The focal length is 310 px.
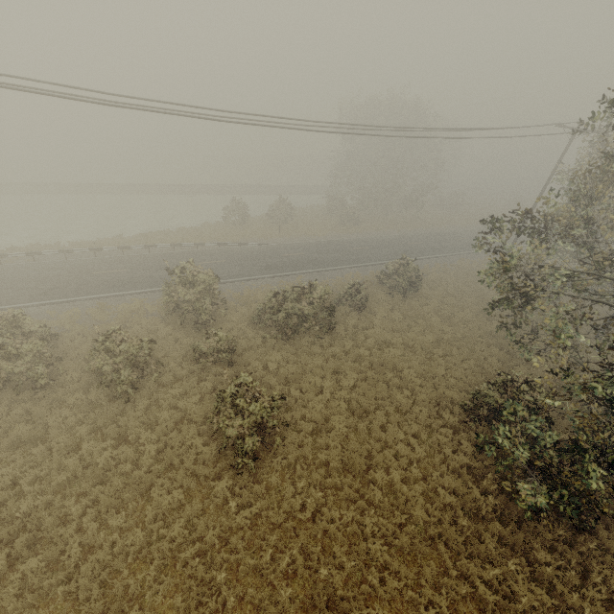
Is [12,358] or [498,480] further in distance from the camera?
[12,358]

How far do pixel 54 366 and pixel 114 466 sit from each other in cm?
674

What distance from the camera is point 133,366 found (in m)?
13.5

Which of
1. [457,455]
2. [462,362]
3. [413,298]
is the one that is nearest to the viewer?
[457,455]

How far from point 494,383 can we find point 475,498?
4.34 meters

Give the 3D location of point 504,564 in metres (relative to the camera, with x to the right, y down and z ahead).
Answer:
(5.58, 7.30, 8.70)

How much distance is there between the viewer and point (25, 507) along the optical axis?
29.9ft

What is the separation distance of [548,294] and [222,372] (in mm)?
13475

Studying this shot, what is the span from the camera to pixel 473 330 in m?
19.4

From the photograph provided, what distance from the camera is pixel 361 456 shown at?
1155cm

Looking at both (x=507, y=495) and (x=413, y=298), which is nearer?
(x=507, y=495)

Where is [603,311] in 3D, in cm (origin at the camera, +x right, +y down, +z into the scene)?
(2211, 32, 2286)

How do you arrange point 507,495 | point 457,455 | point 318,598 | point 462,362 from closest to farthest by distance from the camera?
point 318,598 < point 507,495 < point 457,455 < point 462,362

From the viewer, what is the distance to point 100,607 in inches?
295

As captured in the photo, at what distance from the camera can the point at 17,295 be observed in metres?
19.2

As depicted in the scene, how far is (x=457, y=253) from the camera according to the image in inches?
1288

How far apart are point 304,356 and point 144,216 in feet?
112

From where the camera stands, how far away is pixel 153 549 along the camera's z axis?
860 centimetres

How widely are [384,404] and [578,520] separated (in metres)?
6.92

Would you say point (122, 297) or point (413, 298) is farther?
point (413, 298)
